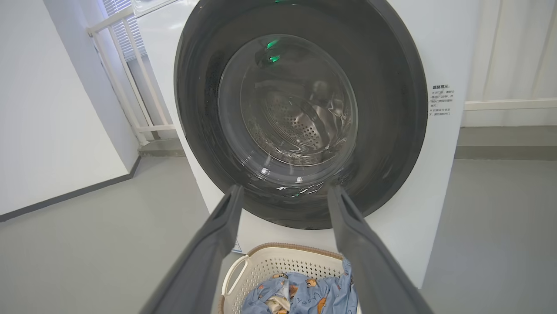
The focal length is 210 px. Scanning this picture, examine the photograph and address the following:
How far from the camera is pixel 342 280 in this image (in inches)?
16.89

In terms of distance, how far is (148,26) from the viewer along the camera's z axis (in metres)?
0.400

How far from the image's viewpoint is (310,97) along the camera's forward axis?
15.15 inches

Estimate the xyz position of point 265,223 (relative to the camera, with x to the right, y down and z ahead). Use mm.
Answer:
(-31, 169, 547)

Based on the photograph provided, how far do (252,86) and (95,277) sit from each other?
2.705 ft

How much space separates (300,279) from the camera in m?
0.509

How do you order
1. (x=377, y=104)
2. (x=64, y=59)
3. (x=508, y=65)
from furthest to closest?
(x=64, y=59) → (x=508, y=65) → (x=377, y=104)

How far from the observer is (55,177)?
4.017 ft

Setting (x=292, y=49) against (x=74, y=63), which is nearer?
(x=292, y=49)

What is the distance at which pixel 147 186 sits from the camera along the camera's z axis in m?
1.241

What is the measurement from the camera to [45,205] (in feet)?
4.106

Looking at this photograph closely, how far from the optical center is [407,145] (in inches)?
11.64

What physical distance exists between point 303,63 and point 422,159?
0.247m

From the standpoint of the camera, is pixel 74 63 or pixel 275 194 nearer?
pixel 275 194

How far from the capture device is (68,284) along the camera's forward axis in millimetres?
676

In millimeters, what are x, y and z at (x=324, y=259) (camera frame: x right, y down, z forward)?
(109, 234, 488)

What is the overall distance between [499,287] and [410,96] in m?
0.547

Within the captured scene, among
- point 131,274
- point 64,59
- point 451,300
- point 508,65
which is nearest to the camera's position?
point 451,300

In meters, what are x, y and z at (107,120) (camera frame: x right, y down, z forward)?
(-1.030, -0.227, 1.269)

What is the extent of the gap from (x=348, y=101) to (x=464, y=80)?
0.151 m

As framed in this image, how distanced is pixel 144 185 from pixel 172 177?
165 mm

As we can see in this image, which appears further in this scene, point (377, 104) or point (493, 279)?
point (493, 279)

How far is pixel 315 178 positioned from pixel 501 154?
3.331ft
